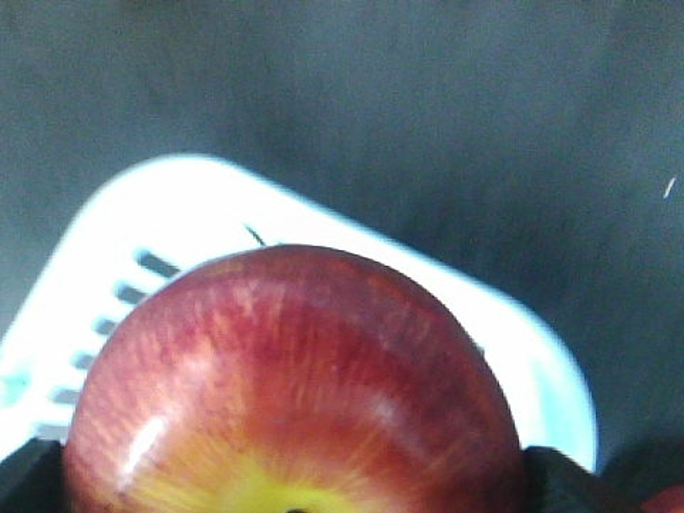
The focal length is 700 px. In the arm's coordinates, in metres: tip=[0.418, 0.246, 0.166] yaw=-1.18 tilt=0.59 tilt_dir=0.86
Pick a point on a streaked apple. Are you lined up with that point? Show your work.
Streaked apple: at (293, 465)
Going straight down, the gripper lands at: (299, 493)
Error right in the picture ≈ 0.005 m
Error up in the picture ≈ 0.005 m
Picture right, in the arm's axes = (cos(yaw), sin(yaw)) = (cos(-1.18), sin(-1.18)) = (0.381, -0.925)
Picture up, in the arm's axes = (-sin(yaw), cos(yaw)) = (0.925, 0.381)
Move = error right · picture right + error up · picture up = 0.005 · (0.381, -0.925) + 0.005 · (0.925, 0.381) = (0.007, -0.003) m
New position = tip + move = (0.418, 0.246) + (0.007, -0.003) = (0.425, 0.243) m
Length of the move = √(0.007² + (-0.003)²) = 0.008 m
Lined up (within 0.02 m)? 0.008 < 0.02, so yes
